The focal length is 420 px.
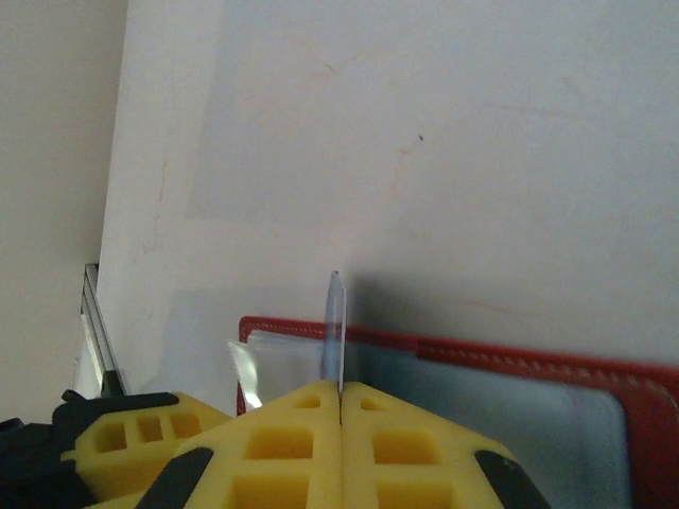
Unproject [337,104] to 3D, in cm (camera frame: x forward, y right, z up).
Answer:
(14.7, 0.0, 5.3)

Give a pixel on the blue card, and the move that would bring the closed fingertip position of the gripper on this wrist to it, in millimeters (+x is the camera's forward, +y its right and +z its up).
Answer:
(335,318), offset (41, -2, 13)

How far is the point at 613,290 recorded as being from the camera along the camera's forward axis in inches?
3.12

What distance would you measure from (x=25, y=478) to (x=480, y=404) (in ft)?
0.416

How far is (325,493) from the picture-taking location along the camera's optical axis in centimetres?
5.5

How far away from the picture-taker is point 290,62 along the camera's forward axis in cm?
17.3

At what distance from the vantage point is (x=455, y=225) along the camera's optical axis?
108mm

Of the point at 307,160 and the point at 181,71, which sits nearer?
the point at 307,160

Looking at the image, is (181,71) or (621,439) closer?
(621,439)

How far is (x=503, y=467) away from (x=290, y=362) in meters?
0.100

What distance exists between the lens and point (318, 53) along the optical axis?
157 millimetres

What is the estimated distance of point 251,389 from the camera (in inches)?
6.19

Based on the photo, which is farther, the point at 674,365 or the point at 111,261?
the point at 111,261

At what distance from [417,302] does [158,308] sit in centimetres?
24.7

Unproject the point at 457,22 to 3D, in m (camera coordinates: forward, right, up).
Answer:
(0.109, 0.032, 0.061)

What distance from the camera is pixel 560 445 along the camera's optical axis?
86 mm

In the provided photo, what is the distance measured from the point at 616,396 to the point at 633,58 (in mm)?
64

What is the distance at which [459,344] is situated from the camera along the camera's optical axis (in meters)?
0.106
